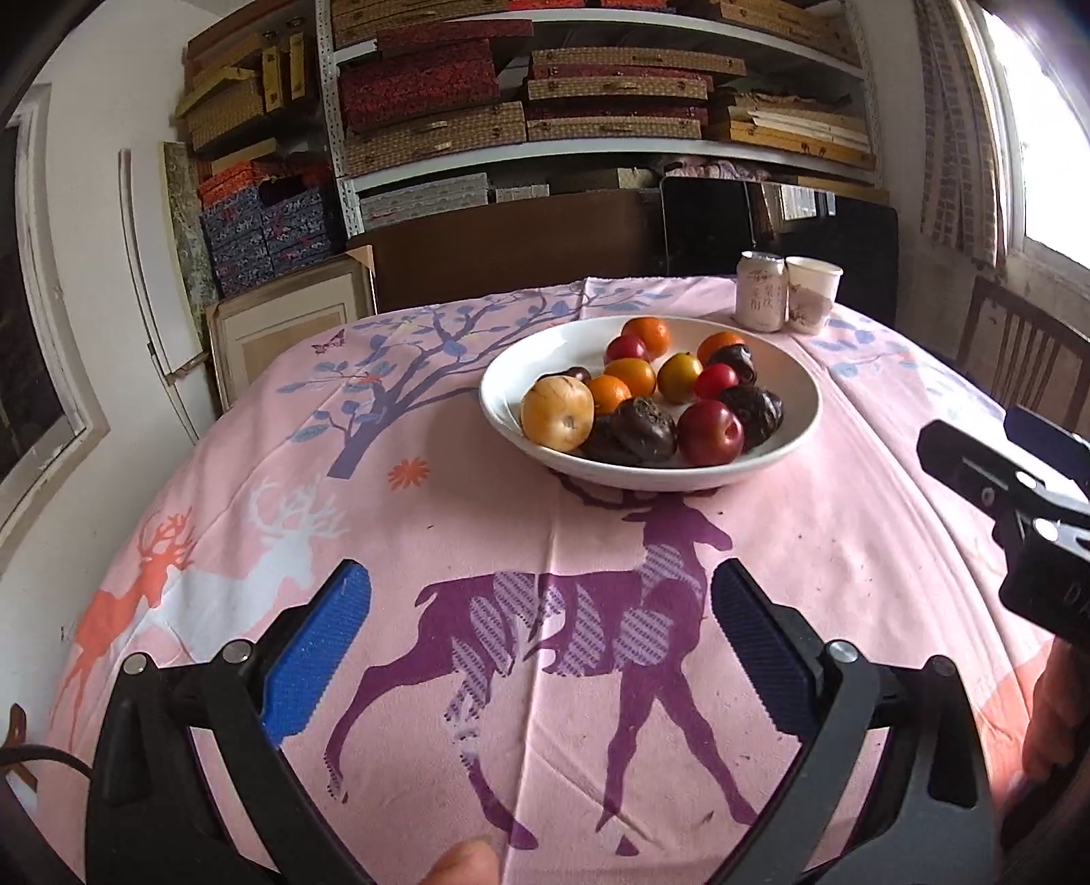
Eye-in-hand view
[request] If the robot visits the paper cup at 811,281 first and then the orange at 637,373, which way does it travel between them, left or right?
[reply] Left.
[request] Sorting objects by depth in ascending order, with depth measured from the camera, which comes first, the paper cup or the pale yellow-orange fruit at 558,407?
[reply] The pale yellow-orange fruit.
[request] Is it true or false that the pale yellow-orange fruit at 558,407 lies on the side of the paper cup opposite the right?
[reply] True.
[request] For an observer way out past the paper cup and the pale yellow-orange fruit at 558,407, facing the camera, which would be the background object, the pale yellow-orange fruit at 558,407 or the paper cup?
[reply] The pale yellow-orange fruit.
